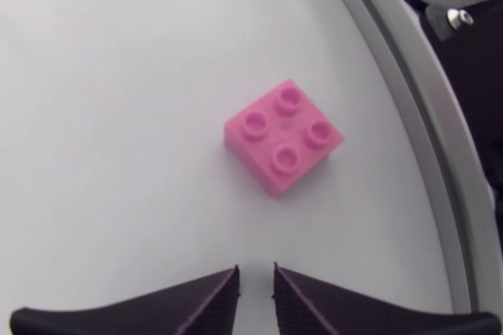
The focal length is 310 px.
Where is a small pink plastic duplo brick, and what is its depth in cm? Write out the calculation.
Position in the image: (284, 136)
Endpoints: (252, 103), (310, 170)
Size in the image = √((310 - 252)² + (170 - 103)²) = 89 px
Physical size ≈ 3.1 cm
Distance = focal length × physical size / size in the image = 310 × 3.1 / 89 = 10.8 cm
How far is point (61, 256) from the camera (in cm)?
10.8
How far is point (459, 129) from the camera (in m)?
0.096
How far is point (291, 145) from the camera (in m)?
0.100
